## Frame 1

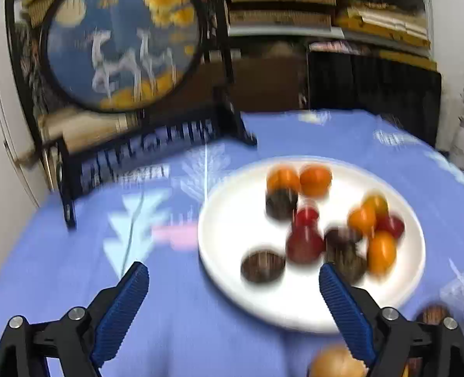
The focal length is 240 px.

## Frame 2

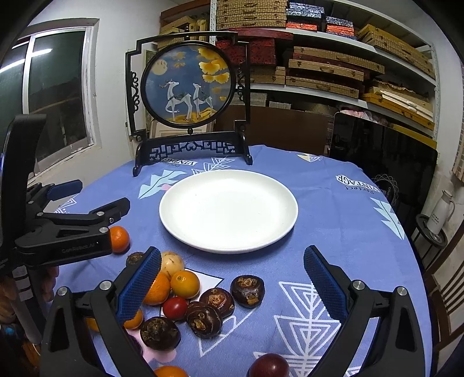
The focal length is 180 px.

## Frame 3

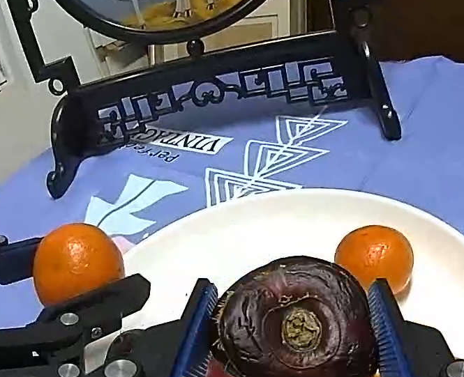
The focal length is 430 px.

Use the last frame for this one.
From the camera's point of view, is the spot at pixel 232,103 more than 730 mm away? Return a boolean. false
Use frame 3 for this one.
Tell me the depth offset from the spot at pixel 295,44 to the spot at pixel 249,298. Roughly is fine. roughly -322 mm
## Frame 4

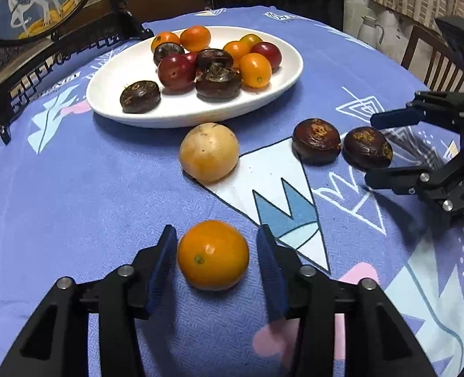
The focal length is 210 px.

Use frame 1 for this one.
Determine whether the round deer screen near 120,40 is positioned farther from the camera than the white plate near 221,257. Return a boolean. true
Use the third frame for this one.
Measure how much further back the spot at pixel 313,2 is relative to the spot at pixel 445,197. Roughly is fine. roughly 823 mm
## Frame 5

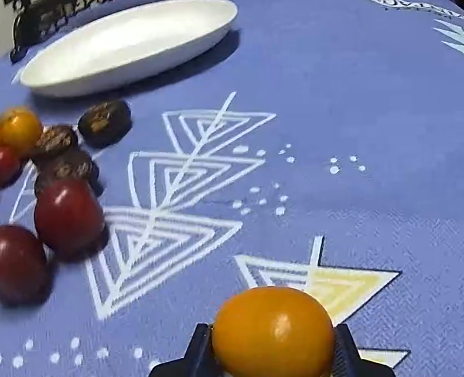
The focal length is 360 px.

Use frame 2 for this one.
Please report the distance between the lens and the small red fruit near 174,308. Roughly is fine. roughly 161 mm
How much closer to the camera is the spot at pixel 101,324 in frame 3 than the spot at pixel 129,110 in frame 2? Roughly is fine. 304 mm
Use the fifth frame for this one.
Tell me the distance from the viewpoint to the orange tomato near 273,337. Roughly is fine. roughly 97 mm
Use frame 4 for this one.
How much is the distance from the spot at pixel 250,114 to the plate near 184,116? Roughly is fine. roughly 73 mm
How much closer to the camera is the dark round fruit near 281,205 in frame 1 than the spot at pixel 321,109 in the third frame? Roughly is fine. 216 mm
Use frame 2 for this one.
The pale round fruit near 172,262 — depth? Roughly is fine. roughly 210 mm
